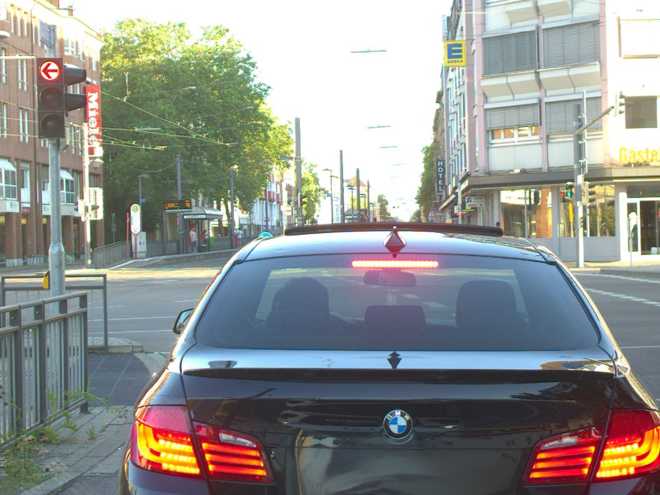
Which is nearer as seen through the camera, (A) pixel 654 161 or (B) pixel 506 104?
(A) pixel 654 161

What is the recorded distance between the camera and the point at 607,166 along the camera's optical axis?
57.0 metres

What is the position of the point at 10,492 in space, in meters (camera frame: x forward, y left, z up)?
(7.79, 1.75, -1.33)

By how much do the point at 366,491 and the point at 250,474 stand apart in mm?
339

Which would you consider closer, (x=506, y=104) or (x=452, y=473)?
(x=452, y=473)

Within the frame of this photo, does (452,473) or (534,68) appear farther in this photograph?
(534,68)

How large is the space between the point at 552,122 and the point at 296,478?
2217 inches

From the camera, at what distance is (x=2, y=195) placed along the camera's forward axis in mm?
79078

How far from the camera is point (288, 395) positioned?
3.98m

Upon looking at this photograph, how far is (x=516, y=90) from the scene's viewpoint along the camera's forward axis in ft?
199

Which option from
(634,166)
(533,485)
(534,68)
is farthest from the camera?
(534,68)

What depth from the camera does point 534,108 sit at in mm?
59872

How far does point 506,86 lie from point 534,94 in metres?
1.43

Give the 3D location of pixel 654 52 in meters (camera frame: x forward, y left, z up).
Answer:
(56.83, -12.94, 7.72)

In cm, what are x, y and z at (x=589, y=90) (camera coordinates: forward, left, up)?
(5787, -1054, 635)

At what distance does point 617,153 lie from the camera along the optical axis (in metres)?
56.7

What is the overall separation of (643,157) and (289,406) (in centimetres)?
5368

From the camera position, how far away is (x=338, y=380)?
405 cm

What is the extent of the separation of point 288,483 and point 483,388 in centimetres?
61

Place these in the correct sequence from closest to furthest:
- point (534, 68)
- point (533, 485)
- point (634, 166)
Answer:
point (533, 485) < point (634, 166) < point (534, 68)

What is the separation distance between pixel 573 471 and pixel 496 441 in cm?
23

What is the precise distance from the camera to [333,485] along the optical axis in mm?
3991

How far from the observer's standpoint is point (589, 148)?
54352 mm
